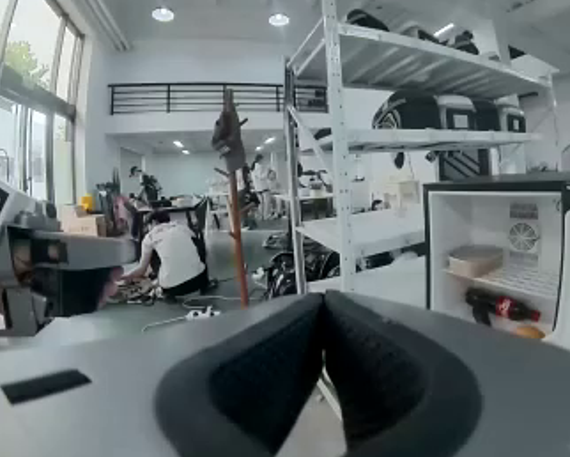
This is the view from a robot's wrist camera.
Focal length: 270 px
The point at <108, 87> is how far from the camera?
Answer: around 5.68 m
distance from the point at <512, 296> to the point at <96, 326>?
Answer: around 2.54 m
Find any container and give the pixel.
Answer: <477, 263>
